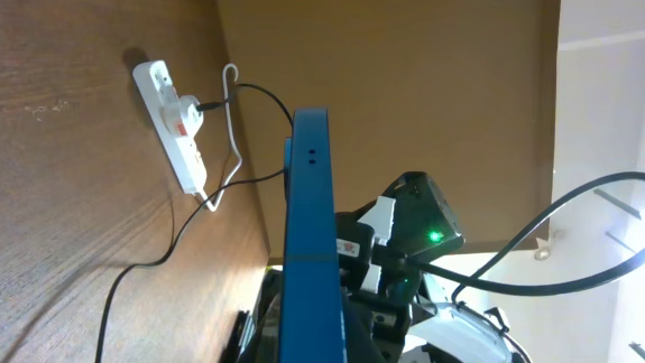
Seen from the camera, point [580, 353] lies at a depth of 114 inches.
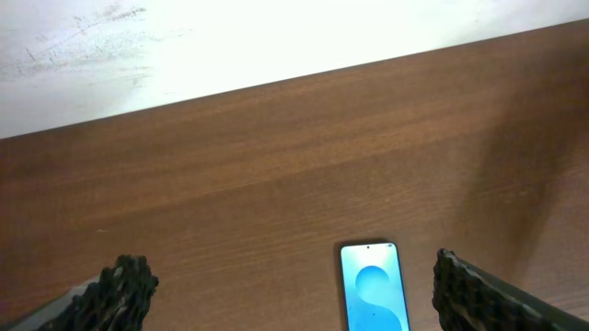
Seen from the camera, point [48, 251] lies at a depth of 15 inches.
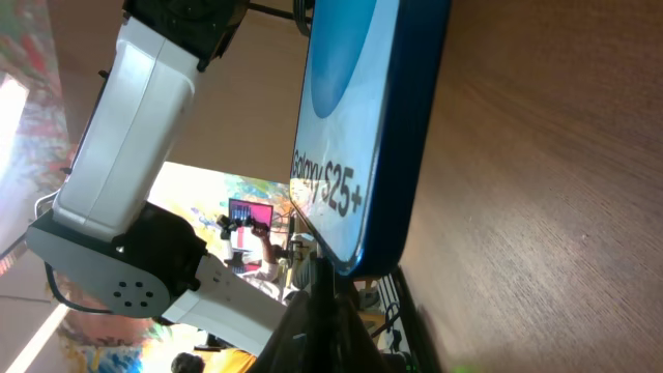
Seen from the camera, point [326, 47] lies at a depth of 3 inches.
